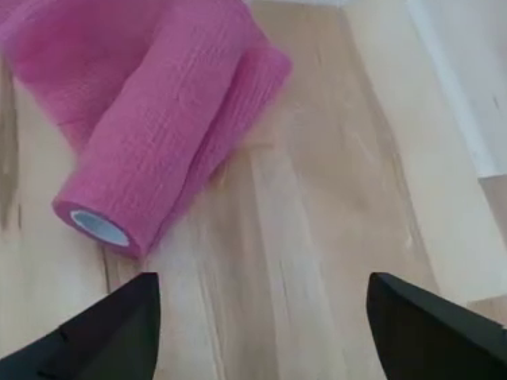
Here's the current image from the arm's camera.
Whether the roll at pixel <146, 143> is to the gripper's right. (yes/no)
No

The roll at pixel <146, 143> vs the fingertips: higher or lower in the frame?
Higher

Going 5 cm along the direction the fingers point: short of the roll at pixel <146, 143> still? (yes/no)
No

